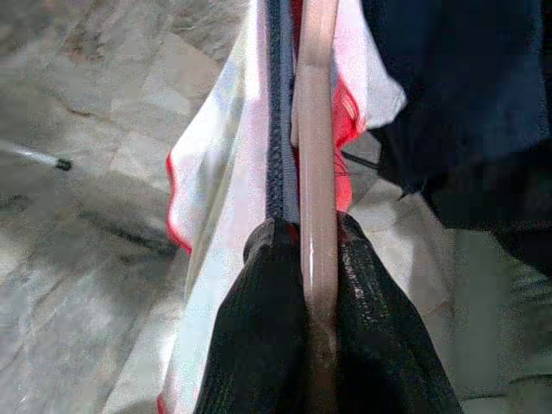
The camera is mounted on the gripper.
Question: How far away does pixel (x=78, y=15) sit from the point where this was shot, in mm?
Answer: 1217 millimeters or so.

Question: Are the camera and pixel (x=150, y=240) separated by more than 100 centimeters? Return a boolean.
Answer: false

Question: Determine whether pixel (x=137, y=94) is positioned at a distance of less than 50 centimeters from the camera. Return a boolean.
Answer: false

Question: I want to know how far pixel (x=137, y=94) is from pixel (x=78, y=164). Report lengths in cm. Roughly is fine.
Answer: roughly 30 centimeters

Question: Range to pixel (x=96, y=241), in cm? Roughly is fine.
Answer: The camera is 81 centimeters from pixel (x=96, y=241).

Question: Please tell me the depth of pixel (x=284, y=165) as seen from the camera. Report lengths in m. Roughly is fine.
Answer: Estimated at 0.10 meters.

